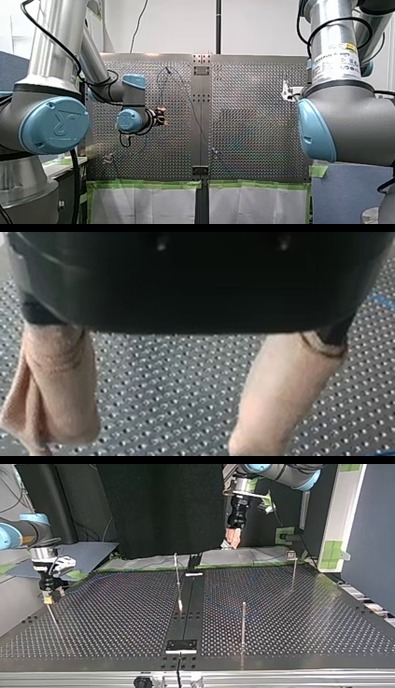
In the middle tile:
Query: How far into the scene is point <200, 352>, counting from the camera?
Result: 70.9 cm
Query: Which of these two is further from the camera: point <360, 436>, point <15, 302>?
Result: point <15, 302>
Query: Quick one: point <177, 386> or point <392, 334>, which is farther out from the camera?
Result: point <392, 334>
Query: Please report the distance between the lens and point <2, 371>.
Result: 63.4 cm
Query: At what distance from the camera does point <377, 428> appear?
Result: 61.6 cm
